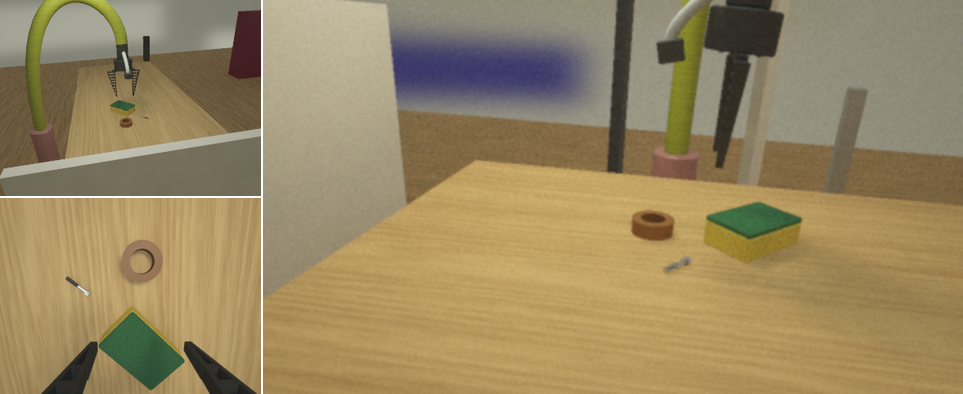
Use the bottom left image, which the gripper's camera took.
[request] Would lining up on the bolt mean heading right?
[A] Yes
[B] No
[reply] [B]
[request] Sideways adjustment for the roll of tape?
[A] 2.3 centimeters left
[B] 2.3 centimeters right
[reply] [B]
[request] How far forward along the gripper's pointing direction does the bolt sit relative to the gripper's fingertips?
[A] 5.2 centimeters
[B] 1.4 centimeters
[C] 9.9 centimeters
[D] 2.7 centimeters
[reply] [C]
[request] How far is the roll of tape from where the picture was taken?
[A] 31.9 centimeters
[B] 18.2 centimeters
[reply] [B]
